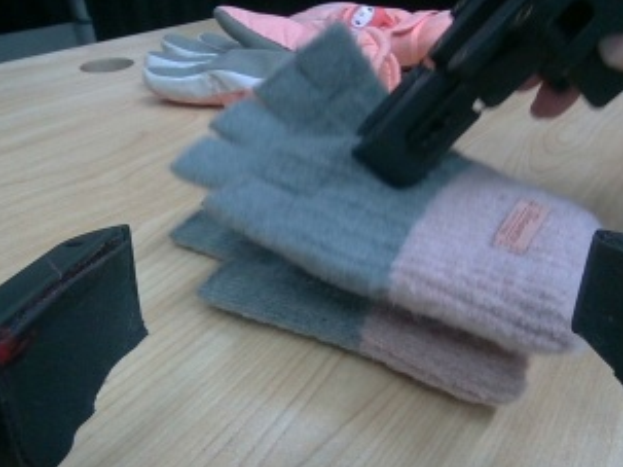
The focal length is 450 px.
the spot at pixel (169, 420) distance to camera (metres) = 0.136
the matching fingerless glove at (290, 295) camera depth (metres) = 0.168
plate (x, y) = No plate in this image.
